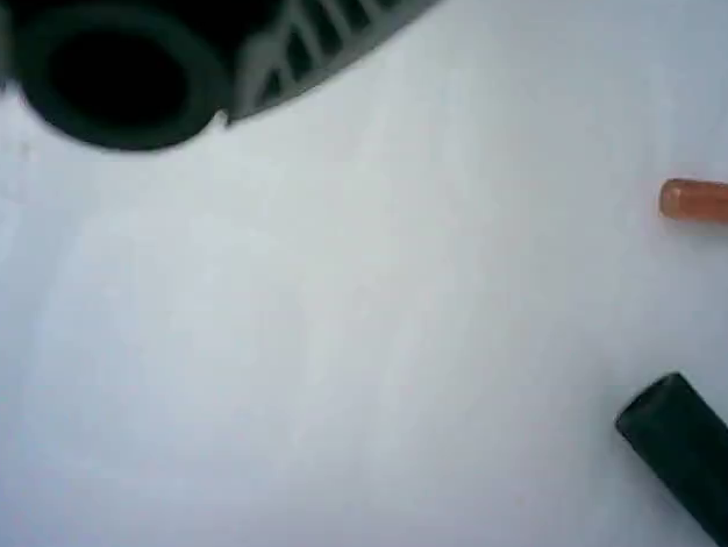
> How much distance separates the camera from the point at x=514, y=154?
0.234 m
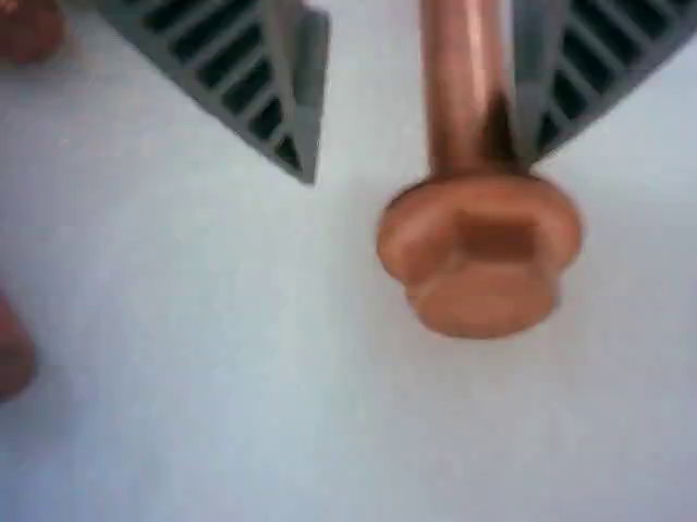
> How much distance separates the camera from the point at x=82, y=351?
0.157 m
